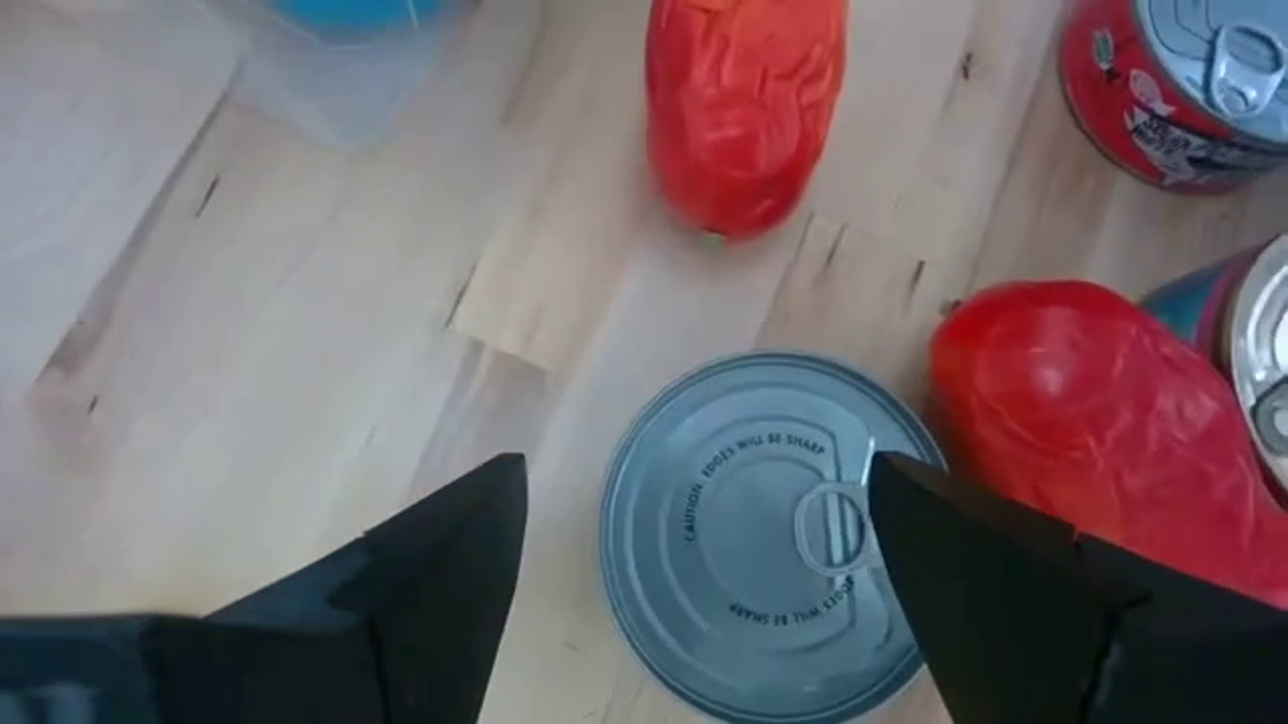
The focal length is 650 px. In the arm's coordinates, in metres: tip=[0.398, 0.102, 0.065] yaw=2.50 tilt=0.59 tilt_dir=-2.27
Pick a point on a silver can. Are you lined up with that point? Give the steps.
Silver can: at (775, 527)
Spot straight below the gripper: (685, 494)
Offset right in the image: about 0.022 m
Offset up in the image: about -0.007 m
Image right, in the arm's axes = (cos(yaw), sin(yaw)) = (cos(2.50), sin(2.50)) = (-0.801, 0.598)
Image up, in the arm's axes = (-sin(yaw), cos(yaw)) = (-0.598, -0.801)
Move = offset right * image right + offset up * image up = 0.022 * (-0.801, 0.598) + (-0.007) * (-0.598, -0.801) = (-0.013, 0.019) m
New position = tip + move = (0.398, 0.102) + (-0.013, 0.019) = (0.385, 0.121) m
Length of the move = sqrt((-0.013)^2 + 0.019^2) = 0.023 m
Lined up (within 0.02 m)? 0.023 >= 0.02, so no
